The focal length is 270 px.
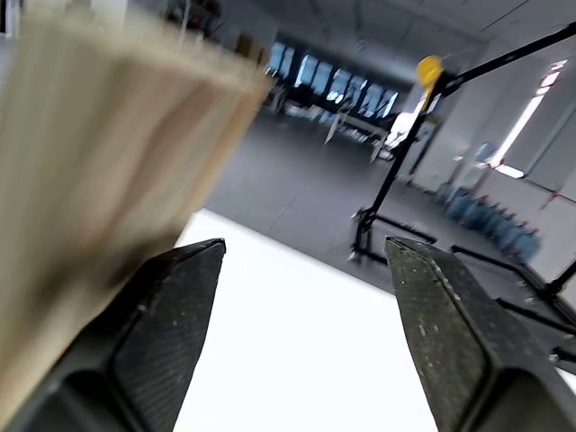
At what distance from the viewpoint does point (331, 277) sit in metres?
0.435

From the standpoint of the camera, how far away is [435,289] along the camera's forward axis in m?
0.067

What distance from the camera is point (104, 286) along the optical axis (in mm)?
70

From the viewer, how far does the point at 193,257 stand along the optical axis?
0.077 metres

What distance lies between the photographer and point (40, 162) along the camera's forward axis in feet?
0.159

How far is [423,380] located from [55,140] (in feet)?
0.320

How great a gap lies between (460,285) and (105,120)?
0.080 meters

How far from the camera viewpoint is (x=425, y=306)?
0.234 ft

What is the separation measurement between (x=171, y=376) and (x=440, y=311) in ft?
0.218

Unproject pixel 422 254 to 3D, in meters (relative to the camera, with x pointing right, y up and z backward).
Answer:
(0.035, -0.007, -0.076)

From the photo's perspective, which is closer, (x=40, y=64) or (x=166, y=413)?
(x=40, y=64)

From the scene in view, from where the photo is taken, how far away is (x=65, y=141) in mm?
48

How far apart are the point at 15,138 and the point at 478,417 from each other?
0.101 m

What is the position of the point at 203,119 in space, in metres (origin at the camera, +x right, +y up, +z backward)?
(-0.022, 0.027, -0.065)

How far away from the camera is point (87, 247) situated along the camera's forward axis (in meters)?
0.061

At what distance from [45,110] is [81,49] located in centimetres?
1.2

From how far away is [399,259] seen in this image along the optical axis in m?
0.091

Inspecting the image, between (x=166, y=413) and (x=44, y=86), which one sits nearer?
(x=44, y=86)

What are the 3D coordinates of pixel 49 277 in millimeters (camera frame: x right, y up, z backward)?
(-54, -10, -60)
